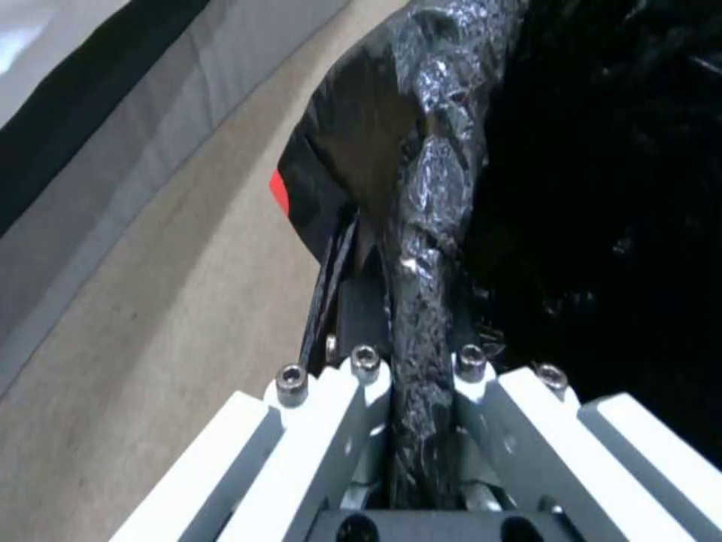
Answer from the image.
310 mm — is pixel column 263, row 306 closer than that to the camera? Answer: no
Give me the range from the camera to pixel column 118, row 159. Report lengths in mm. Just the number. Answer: 490
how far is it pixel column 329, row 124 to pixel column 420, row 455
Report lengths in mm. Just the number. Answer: 100
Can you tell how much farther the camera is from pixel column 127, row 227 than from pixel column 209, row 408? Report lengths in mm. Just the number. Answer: 90
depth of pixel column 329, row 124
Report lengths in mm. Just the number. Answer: 146
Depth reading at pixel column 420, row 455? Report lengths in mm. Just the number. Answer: 87
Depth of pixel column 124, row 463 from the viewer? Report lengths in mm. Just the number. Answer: 411
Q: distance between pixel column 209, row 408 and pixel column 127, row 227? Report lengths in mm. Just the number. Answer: 251
